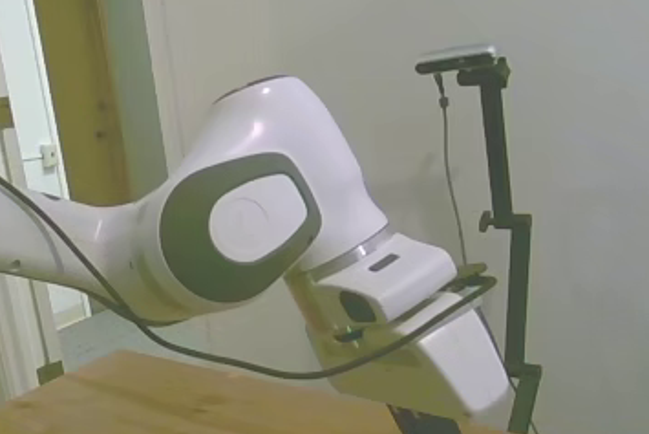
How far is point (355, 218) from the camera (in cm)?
49.2
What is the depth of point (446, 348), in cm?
44.2
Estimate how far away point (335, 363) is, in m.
0.595
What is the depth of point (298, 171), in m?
0.468
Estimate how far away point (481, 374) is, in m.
0.444
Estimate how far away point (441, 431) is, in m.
0.519
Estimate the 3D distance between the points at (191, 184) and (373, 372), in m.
0.208
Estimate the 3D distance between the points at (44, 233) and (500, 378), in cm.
31.7
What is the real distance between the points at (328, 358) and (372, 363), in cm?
7.5
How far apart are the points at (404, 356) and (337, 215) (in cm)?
10.5
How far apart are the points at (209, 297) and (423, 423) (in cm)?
19.8
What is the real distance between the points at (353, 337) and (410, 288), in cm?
7.8
